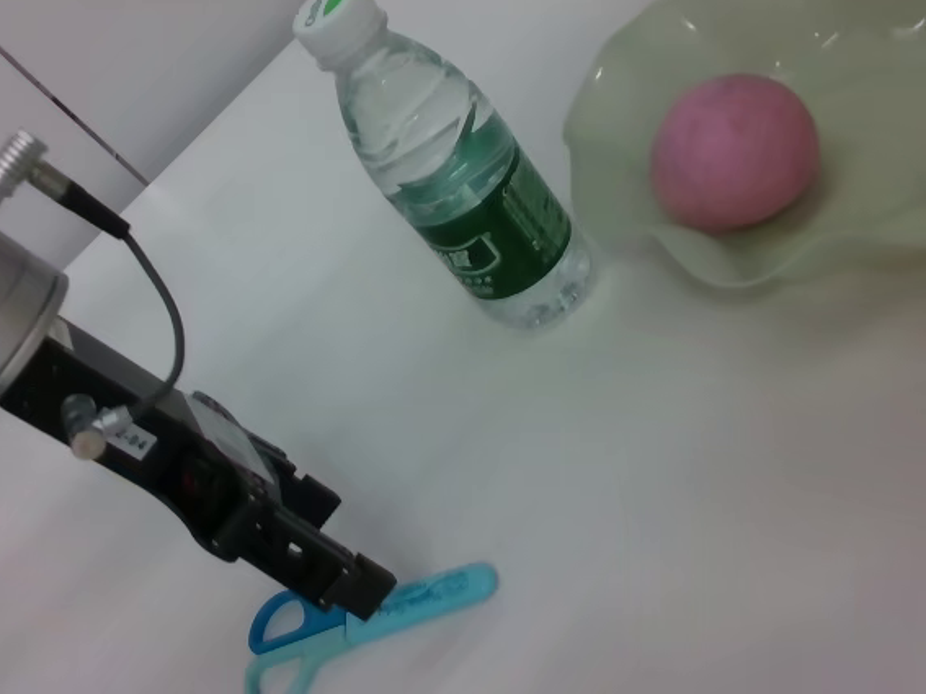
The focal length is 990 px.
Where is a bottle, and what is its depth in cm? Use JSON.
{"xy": [454, 182], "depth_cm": 39.6}
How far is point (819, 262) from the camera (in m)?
0.364
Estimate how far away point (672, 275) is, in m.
0.433
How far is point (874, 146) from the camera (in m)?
0.411
